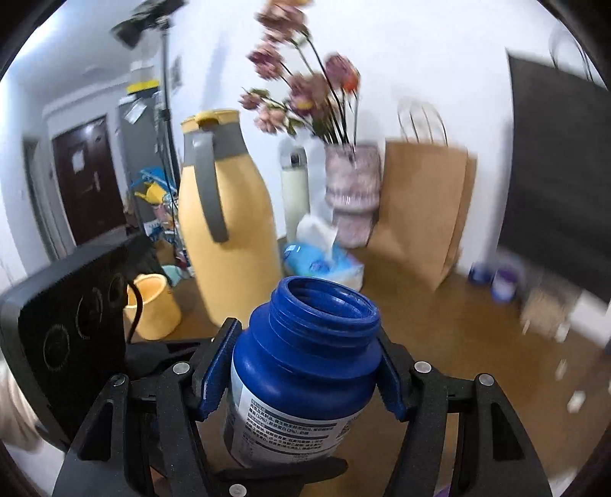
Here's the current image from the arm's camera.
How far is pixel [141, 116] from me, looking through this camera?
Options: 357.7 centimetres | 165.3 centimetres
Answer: 165.3 centimetres
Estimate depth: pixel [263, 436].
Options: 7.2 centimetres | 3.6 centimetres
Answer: 7.2 centimetres
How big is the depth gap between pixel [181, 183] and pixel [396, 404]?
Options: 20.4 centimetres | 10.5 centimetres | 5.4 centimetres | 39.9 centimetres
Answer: 20.4 centimetres
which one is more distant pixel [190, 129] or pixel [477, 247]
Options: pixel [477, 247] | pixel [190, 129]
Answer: pixel [477, 247]
